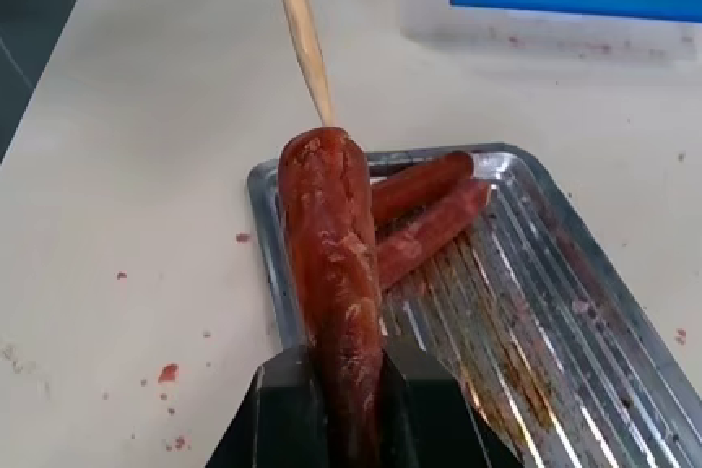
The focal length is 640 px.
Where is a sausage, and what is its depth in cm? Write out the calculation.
Position in the image: (413, 187)
Edge pixels: (412, 166), (429, 204)
Size in pixels = √((429 − 412)² + (204 − 166)²) = 42 px
Actual size ≈ 1.7 cm
Depth = focal length × actual size ÷ size in pixels = 640 × 1.7 ÷ 42 = 25.9 cm
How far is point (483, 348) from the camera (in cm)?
22.6
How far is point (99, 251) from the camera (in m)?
0.24
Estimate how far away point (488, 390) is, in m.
0.21
